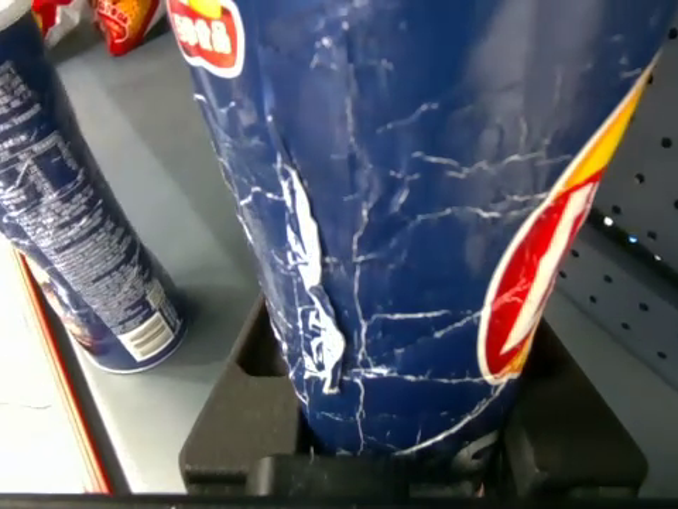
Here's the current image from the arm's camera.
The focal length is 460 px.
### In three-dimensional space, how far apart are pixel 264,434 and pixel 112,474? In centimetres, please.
23.1 cm

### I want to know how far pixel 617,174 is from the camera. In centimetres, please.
27.2 cm

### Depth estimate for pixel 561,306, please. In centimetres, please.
31.8 cm

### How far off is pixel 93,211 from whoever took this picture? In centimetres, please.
20.5 cm

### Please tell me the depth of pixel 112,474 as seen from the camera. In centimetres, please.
25.5 cm

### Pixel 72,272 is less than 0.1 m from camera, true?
No

